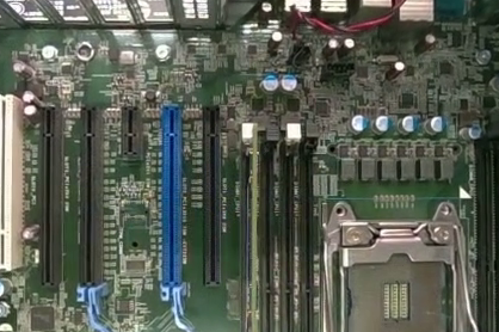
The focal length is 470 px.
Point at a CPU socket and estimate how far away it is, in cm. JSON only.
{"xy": [399, 319], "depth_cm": 24.4}
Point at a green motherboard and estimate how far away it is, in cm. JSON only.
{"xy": [276, 155], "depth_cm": 24.4}
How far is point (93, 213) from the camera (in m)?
0.240
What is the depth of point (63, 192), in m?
0.243
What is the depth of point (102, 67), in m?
0.245
